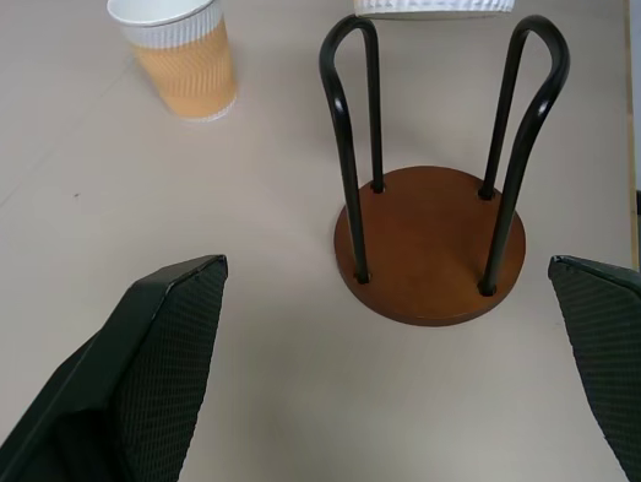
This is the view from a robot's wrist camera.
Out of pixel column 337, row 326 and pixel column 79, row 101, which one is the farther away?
Of pixel column 337, row 326 and pixel column 79, row 101, the one with the larger depth is pixel column 79, row 101.
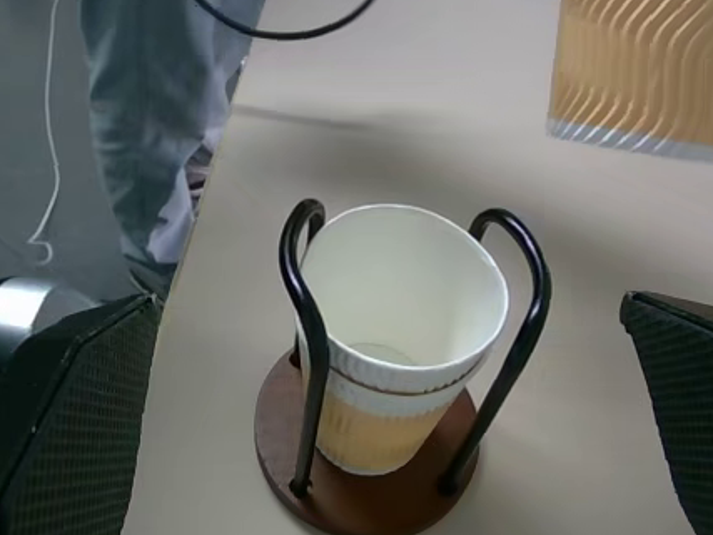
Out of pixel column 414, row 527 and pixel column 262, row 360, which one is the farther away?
Of pixel column 414, row 527 and pixel column 262, row 360, the one with the larger depth is pixel column 262, row 360.
